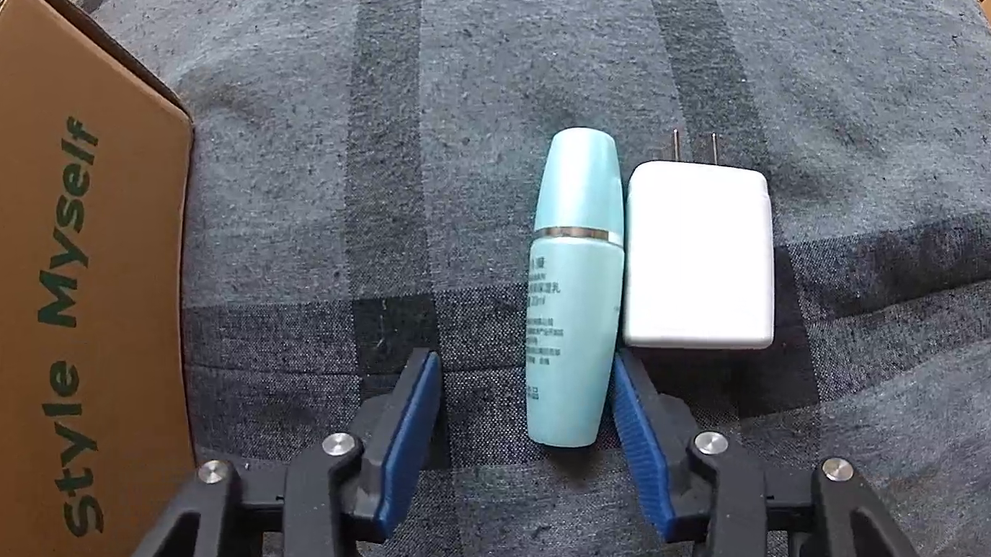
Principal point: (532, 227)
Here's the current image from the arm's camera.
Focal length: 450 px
Operator: With the camera at the origin and axes x right, y down, z forward, what are the coordinates of the bottle in mm?
Robot: 13, 2, 113
Operator: Compute the position of the white wall charger relative to the camera in mm. Axis convention: x right, y down, z forward.
Robot: 46, -1, 111
